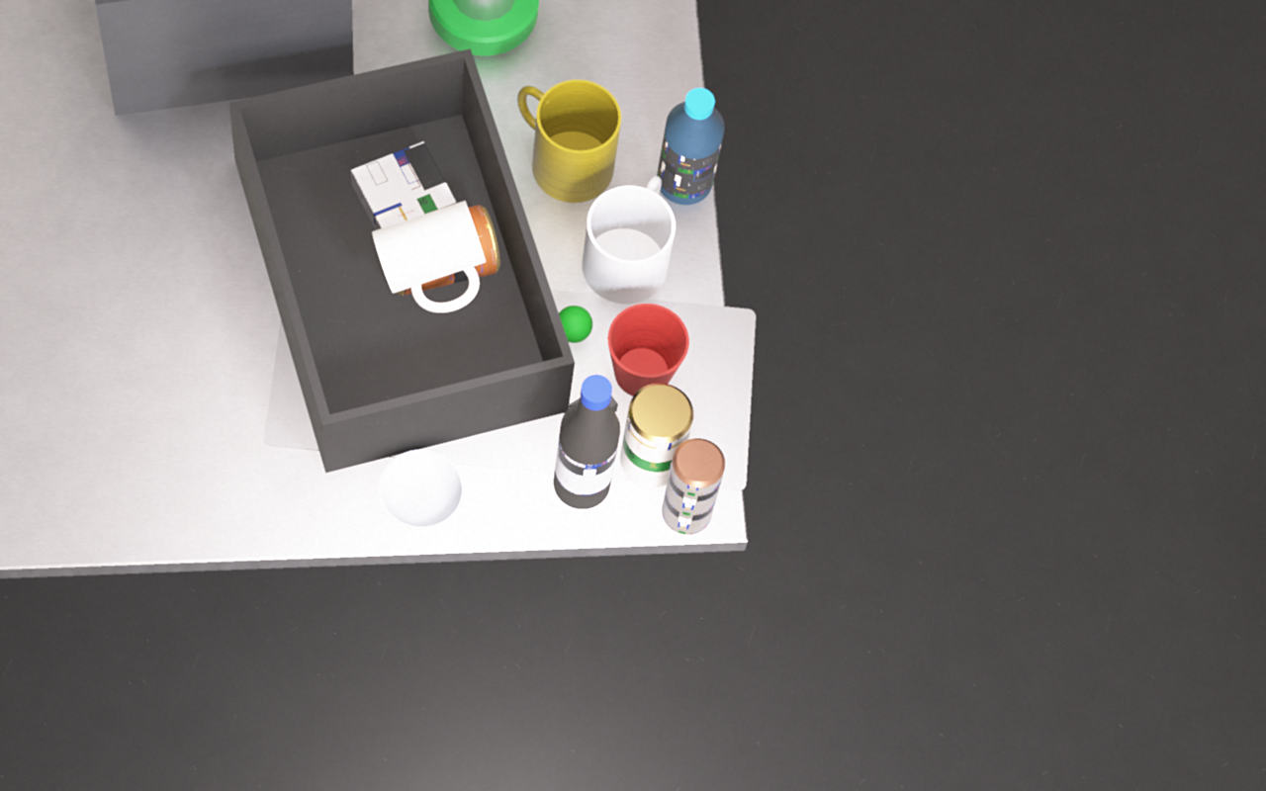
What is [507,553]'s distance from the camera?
2.852 meters

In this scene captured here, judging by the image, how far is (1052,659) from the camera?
138.67 inches

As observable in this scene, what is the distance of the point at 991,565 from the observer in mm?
3570

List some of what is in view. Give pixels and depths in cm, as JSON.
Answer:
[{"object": "box", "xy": [401, 186], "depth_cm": 297.0}, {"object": "mug", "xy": [573, 138], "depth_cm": 304.6}]

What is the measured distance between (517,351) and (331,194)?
10.64 inches

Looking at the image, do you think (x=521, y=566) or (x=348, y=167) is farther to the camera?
(x=521, y=566)

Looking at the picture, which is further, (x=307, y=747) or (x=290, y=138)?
(x=307, y=747)

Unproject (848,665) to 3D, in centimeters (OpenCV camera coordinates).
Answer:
(26.9, 33.8, 349.8)

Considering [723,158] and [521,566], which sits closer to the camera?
[521,566]

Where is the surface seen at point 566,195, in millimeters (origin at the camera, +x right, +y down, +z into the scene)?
(-72, -215, 3003)

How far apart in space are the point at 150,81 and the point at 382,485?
516mm

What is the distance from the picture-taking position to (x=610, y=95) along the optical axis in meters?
2.952

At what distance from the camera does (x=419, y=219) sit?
111.74 inches

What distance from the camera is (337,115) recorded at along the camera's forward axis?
2.968 metres

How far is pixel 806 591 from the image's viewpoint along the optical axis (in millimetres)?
3535

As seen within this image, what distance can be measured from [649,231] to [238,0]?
496 millimetres

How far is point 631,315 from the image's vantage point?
2.890 m

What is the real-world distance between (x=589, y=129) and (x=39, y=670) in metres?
0.996
